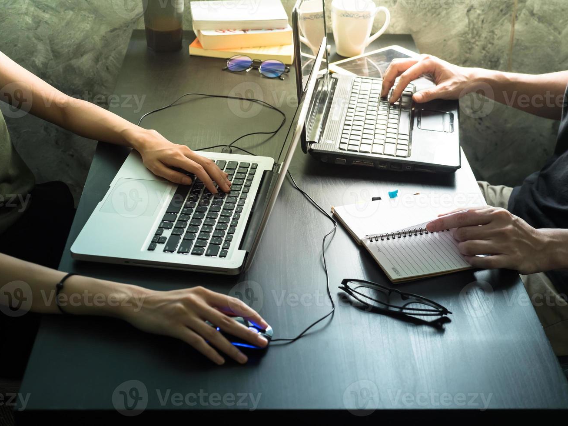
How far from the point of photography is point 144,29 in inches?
62.2

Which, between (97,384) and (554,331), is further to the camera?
(554,331)

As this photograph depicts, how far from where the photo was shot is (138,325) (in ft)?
2.31

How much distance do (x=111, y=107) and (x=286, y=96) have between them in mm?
417

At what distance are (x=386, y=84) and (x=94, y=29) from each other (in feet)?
3.03

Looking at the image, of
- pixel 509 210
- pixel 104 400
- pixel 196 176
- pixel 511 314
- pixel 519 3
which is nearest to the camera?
pixel 104 400

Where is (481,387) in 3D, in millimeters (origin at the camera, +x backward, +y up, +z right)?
(-657, -220, 249)

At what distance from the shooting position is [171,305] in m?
0.71

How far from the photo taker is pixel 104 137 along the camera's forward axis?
3.52 ft

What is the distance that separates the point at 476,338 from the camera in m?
0.72

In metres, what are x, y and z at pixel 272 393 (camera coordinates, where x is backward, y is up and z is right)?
(-0.64, -0.23, -0.01)

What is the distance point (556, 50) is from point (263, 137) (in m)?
1.06

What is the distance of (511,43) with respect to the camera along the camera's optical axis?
161 cm

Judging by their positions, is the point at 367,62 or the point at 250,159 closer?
the point at 250,159

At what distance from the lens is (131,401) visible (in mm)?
621

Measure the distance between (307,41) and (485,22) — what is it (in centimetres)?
82

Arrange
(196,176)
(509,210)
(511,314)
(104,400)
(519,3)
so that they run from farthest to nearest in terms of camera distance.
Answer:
(519,3) → (509,210) → (196,176) → (511,314) → (104,400)

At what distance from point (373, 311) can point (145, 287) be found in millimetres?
339

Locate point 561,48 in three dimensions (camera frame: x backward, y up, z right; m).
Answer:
(-1.60, 0.51, 0.85)

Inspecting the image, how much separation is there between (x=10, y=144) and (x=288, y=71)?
0.70 metres

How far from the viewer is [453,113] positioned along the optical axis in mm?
1195

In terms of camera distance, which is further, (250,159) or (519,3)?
(519,3)

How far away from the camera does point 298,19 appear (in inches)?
36.3
